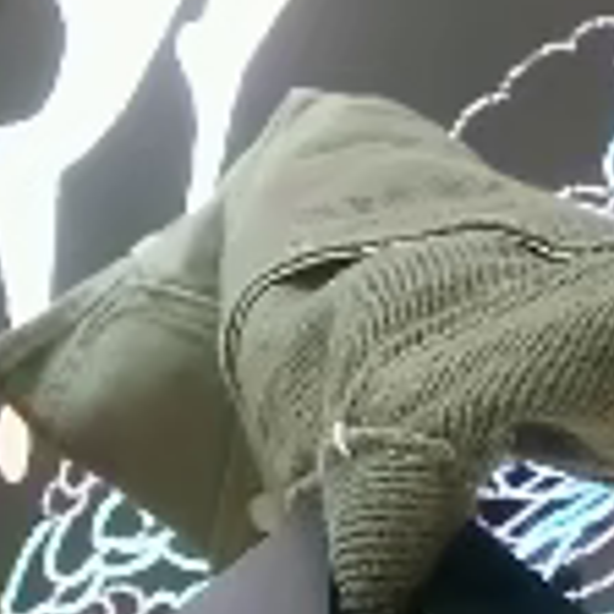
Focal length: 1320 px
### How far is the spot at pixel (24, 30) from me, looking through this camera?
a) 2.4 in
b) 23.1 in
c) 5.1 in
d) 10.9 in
b

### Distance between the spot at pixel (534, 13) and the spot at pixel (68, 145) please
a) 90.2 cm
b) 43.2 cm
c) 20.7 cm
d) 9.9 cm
c

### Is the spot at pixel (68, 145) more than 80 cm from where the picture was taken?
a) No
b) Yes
a

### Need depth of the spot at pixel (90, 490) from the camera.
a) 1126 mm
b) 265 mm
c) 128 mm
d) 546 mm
d

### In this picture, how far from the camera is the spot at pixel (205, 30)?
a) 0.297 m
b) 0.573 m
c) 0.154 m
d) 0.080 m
b

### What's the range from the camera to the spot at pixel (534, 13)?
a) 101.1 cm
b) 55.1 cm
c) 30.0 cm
b

